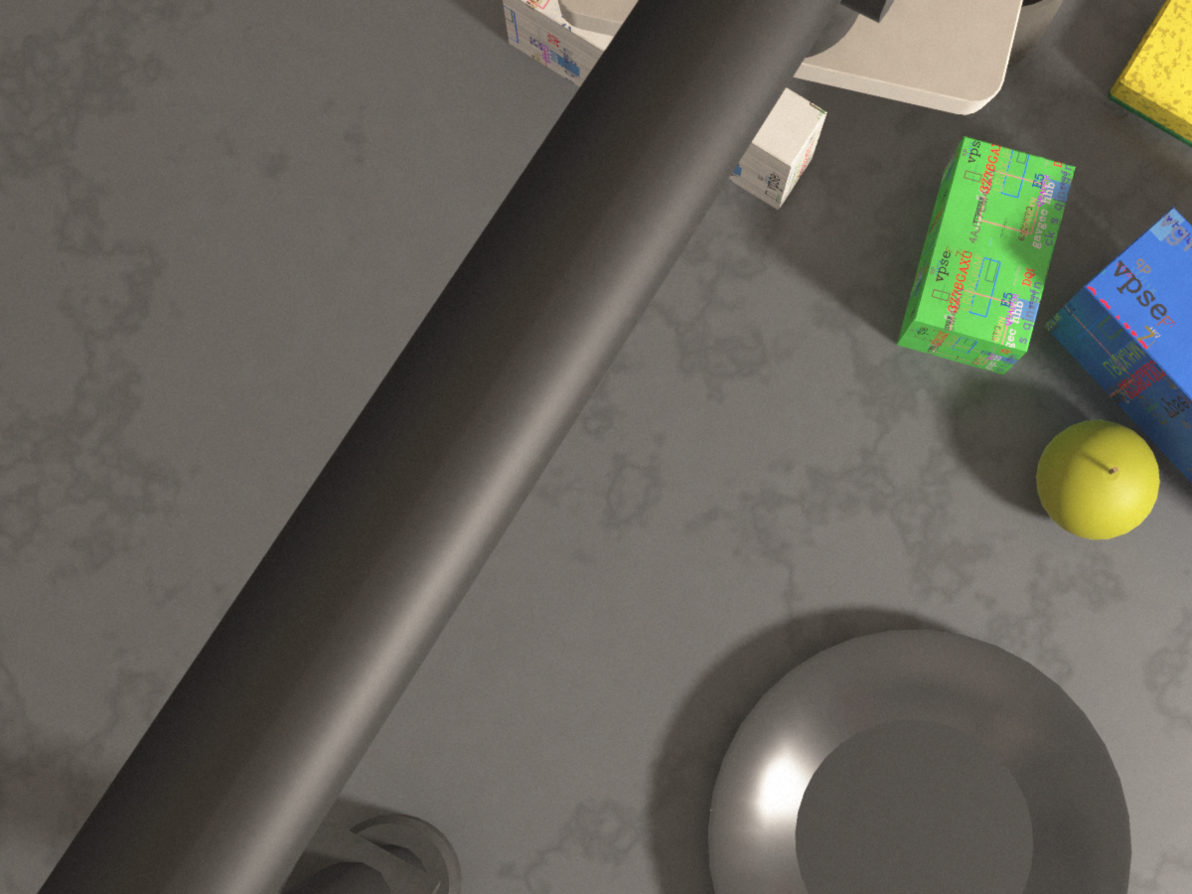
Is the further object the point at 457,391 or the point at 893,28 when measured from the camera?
the point at 893,28

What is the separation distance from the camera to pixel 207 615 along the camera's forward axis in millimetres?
1093

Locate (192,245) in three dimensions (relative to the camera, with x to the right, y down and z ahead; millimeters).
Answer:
(-223, -111, 1124)

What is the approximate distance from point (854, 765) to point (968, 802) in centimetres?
6.2

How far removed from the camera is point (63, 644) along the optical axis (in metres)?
1.09

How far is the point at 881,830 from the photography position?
1.07 metres

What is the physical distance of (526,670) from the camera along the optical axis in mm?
1087

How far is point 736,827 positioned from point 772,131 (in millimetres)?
359

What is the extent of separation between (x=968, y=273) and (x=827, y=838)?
30.3 centimetres

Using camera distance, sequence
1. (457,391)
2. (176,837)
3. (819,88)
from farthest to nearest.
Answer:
(819,88), (457,391), (176,837)

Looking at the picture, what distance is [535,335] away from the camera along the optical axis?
0.43 m

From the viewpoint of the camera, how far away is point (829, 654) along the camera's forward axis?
3.488 ft

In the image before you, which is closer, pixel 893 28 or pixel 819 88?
pixel 893 28

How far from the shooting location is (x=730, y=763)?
1056 millimetres

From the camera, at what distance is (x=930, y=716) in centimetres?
107.6

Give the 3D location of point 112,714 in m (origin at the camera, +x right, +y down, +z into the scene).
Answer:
(-0.257, 0.142, 1.085)

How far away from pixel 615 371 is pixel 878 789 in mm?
264
